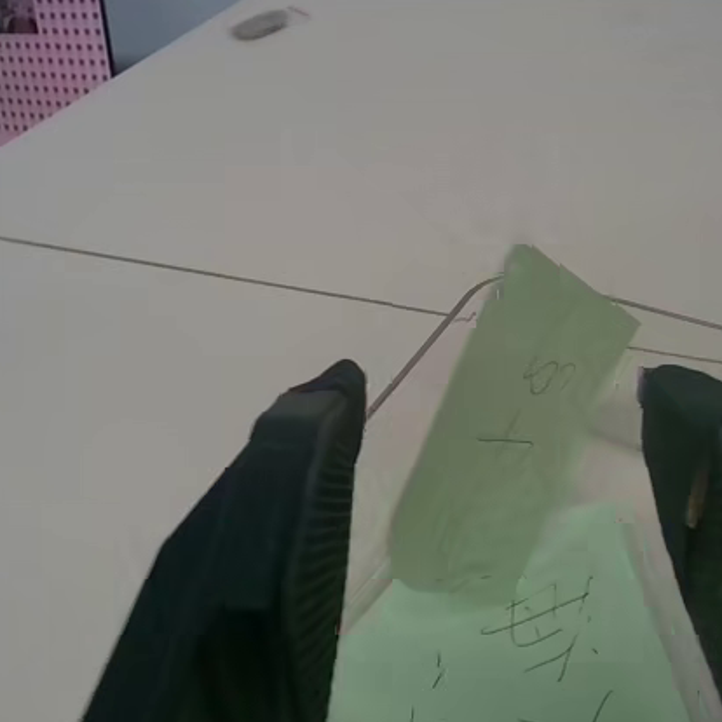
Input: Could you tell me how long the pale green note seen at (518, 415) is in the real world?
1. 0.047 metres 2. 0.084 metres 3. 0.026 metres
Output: 2.
